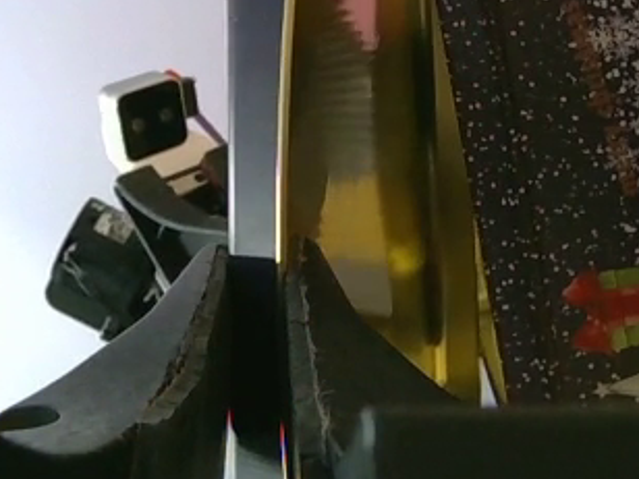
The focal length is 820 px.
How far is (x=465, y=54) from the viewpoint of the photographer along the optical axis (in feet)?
0.658

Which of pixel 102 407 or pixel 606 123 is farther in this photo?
pixel 606 123

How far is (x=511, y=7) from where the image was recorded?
198 mm

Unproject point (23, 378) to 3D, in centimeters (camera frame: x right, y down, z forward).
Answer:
(-32.6, 15.2, 91.1)

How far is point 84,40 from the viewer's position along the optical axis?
2.628 feet

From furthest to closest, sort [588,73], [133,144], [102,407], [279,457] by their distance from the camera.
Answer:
[133,144], [588,73], [279,457], [102,407]

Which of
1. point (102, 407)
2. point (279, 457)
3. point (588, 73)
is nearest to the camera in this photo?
point (102, 407)

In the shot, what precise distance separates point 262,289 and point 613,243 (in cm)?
10.9

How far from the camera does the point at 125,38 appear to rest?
79.8 cm

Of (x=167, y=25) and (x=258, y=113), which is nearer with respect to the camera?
(x=258, y=113)

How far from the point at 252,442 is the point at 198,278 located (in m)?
0.028

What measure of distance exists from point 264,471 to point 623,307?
0.114 meters

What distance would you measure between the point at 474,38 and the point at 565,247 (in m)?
0.056

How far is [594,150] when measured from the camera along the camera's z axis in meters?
0.201

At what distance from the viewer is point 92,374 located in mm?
89

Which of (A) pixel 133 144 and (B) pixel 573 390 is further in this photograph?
(A) pixel 133 144

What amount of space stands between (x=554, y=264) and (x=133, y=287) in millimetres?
337

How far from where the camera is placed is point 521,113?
20.1 cm

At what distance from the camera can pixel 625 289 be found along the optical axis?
204 millimetres

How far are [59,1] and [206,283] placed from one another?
2.476ft

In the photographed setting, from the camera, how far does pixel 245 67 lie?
5.02 inches

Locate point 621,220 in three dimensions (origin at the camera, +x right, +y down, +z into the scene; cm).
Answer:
(7.3, -0.5, 20.2)

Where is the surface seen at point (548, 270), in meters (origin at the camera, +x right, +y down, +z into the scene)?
(0.056, 0.007, 0.205)
